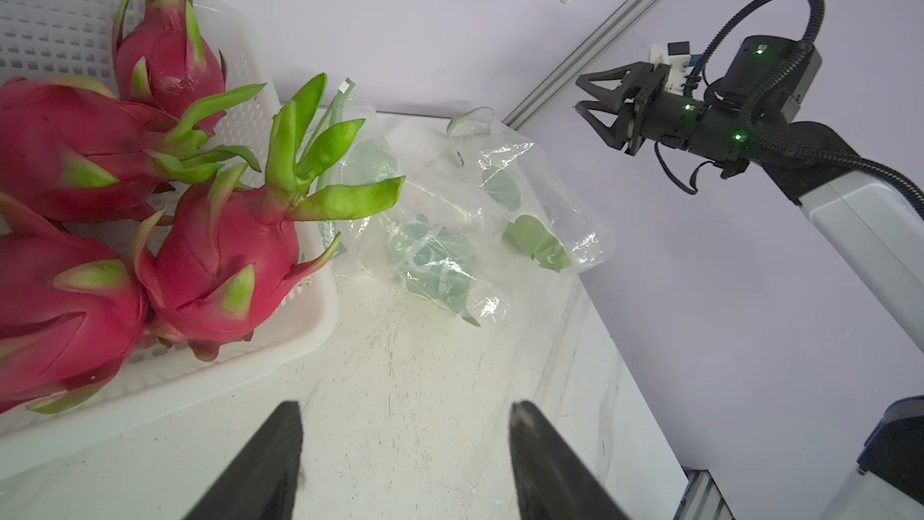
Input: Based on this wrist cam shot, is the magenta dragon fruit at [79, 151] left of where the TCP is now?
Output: Yes.
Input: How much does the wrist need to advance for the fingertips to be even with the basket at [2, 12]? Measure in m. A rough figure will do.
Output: 0.28 metres forward.
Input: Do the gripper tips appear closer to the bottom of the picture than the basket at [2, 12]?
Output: Yes.
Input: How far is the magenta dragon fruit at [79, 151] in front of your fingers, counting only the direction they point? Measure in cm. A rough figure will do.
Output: That'd be 18 centimetres.
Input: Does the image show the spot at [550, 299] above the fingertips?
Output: Yes.
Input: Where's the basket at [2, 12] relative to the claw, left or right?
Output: Easy: left.
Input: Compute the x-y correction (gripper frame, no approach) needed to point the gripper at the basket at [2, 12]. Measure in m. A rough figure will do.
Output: Shift 0.34 metres left and 0.09 metres up.
